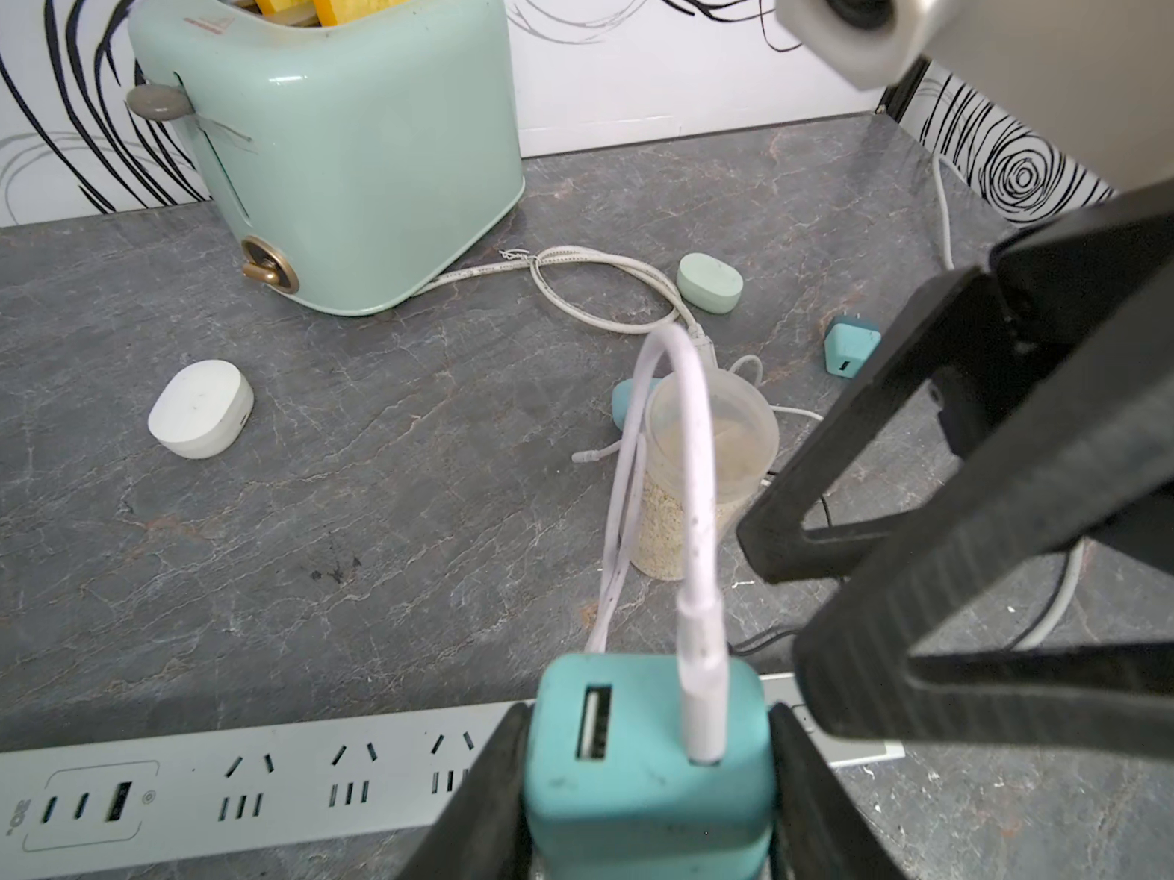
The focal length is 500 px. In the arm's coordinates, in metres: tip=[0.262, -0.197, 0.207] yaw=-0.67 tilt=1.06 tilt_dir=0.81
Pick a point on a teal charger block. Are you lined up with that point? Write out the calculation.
Teal charger block: pixel (638, 813)
Where the gripper would land if lowered straight down: (647, 720)
Gap right in the picture ~ -0.005 m
Gap up in the picture ~ -0.013 m
Picture right, in the arm's axes = (cos(yaw), sin(yaw)) = (cos(-0.67), sin(-0.67)) = (0.784, -0.621)
Picture up, in the arm's axes = (-sin(yaw), cos(yaw)) = (0.621, 0.784)
Move = gap right * picture right + gap up * picture up = -0.005 * (0.784, -0.621) + (-0.013) * (0.621, 0.784) = (-0.012, -0.007) m
New position = tip + move = (0.262, -0.197) + (-0.012, -0.007) = (0.250, -0.204) m
Length of the move = sqrt((-0.012)**2 + (-0.007)**2) = 0.014 m
Lined up (within 0.02 m)? 0.014 < 0.02, so yes
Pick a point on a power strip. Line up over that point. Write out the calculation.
Power strip: pixel (100, 807)
Where the gripper would land if lowered straight down: (647, 720)
Gap right in the picture ~ -0.199 m
Gap up in the picture ~ -0.016 m
Picture right, in the arm's axes = (cos(yaw), sin(yaw)) = (cos(-0.67), sin(-0.67)) = (0.784, -0.621)
Picture up, in the arm's axes = (-sin(yaw), cos(yaw)) = (0.621, 0.784)
Move = gap right * picture right + gap up * picture up = -0.199 * (0.784, -0.621) + (-0.016) * (0.621, 0.784) = (-0.166, 0.111) m
New position = tip + move = (0.262, -0.197) + (-0.166, 0.111) = (0.096, -0.086) m
Length of the move = sqrt((-0.166)**2 + 0.111**2) = 0.200 m
Already lined up (within 0.02 m)? 0.200 >= 0.02, so no
